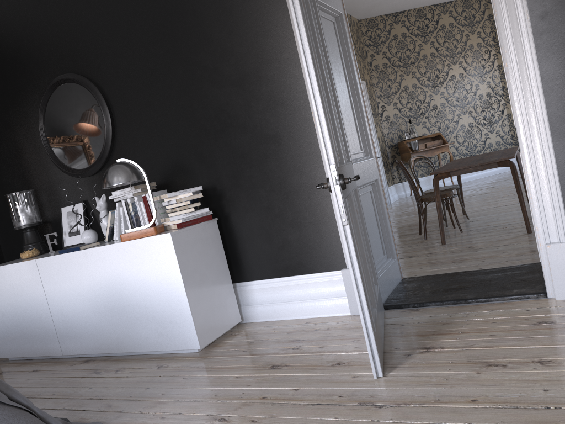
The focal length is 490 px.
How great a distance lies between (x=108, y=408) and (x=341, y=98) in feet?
8.49

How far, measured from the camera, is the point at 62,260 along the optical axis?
3.88 m

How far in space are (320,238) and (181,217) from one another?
1037 millimetres

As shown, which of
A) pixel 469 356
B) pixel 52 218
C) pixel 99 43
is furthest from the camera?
pixel 52 218

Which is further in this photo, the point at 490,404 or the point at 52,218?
the point at 52,218

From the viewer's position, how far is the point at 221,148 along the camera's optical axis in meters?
3.79

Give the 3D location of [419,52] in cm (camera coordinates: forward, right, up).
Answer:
(1059, 296, 367)

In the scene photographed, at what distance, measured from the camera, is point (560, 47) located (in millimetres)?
2687

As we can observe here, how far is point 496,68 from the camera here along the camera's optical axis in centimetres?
1084

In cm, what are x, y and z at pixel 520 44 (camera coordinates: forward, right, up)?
(276, 134, 100)

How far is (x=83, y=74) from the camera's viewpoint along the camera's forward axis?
4.28m

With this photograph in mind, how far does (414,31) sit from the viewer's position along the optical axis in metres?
10.5

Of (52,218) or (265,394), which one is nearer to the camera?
(265,394)

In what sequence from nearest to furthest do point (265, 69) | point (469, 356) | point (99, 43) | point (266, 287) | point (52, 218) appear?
point (469, 356)
point (265, 69)
point (266, 287)
point (99, 43)
point (52, 218)

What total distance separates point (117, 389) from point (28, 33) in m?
3.36

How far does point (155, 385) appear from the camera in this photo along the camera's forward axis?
305 cm

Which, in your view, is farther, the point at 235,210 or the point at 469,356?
the point at 235,210

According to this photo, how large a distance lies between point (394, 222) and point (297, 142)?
4.27 meters

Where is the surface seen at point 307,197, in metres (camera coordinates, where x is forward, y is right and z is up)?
(3.55, 0.18, 0.17)

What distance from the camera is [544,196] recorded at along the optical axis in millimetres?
2856

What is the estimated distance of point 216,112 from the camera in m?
3.75

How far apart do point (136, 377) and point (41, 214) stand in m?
2.42

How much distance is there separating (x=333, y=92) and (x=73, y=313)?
267 cm
